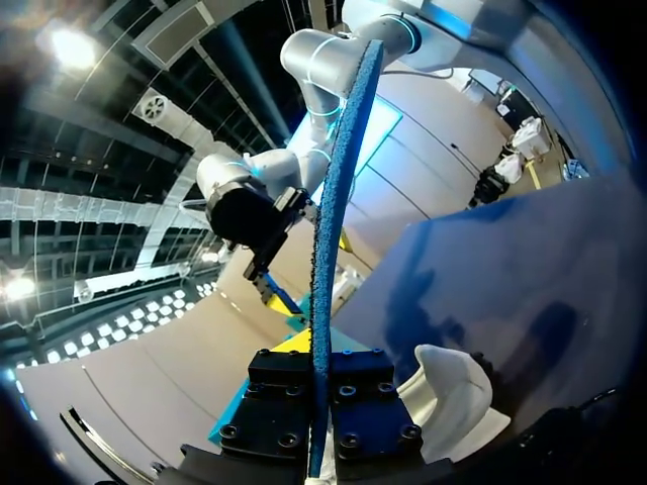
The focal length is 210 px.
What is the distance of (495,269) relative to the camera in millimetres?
254

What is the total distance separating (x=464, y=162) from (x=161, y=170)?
5654 mm

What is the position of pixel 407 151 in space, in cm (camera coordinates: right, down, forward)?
(91.2, -101.9, 196.5)

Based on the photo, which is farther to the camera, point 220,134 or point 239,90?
point 220,134

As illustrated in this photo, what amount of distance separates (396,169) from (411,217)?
20.86 inches

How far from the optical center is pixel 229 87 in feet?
11.708

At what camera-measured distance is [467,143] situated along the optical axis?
1.800m

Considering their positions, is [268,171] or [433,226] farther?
[433,226]

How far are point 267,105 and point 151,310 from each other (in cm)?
641.9

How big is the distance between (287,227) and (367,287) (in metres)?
0.659

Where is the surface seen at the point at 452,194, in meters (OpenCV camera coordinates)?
(1.408, -0.571, 1.944)

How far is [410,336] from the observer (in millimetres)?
351

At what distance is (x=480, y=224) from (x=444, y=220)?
0.735ft

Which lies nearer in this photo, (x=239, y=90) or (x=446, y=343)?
(x=446, y=343)

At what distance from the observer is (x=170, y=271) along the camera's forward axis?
5602 mm

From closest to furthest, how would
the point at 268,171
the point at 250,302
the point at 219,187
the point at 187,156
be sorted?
the point at 219,187, the point at 268,171, the point at 250,302, the point at 187,156

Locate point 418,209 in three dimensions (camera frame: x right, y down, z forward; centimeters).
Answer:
(100.3, -39.4, 204.3)

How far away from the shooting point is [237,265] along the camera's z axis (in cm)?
258.3

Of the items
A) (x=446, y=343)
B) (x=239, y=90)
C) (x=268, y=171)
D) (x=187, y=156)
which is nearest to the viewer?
(x=446, y=343)

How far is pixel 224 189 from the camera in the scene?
0.217m

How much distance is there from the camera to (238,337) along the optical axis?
2345 millimetres

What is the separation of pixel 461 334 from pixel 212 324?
268.8 cm

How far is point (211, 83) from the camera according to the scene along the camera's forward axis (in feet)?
10.281
